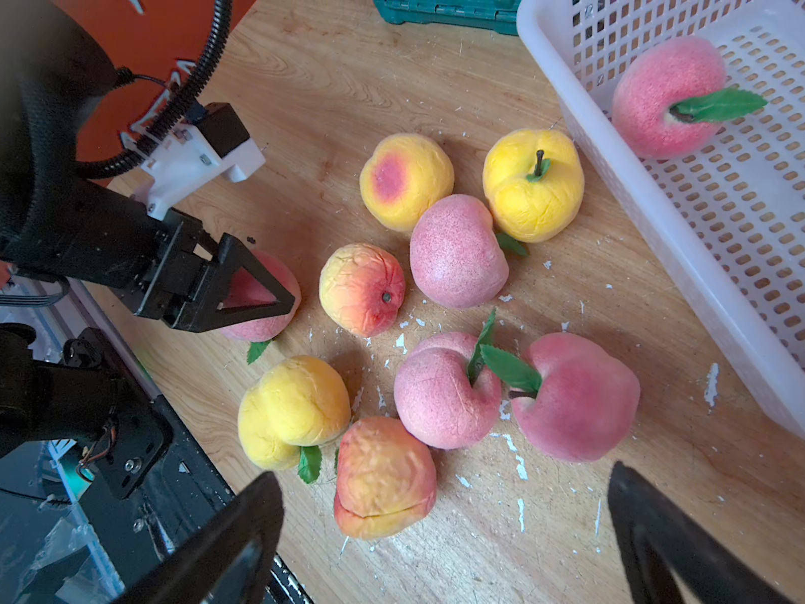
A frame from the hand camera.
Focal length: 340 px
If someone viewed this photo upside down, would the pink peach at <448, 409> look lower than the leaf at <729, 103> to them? no
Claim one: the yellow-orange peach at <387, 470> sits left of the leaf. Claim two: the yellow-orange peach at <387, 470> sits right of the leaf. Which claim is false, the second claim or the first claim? the second claim
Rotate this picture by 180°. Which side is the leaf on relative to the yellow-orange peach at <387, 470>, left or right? left
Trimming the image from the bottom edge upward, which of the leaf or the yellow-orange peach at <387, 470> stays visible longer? the leaf
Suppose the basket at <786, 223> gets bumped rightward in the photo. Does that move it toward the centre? no
